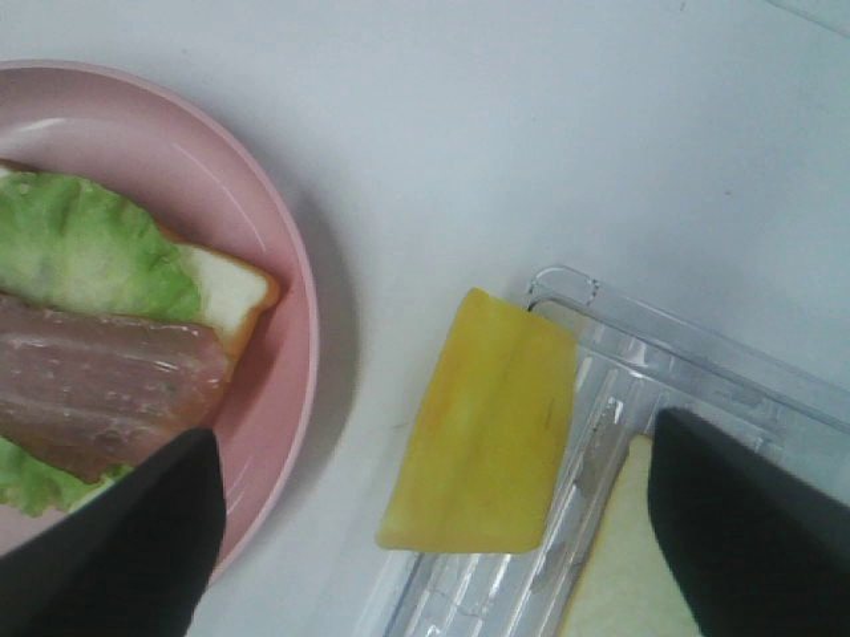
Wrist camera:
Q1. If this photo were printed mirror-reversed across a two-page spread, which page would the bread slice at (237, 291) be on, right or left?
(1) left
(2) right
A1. (2) right

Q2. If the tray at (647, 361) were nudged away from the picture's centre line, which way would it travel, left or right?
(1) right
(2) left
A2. (1) right

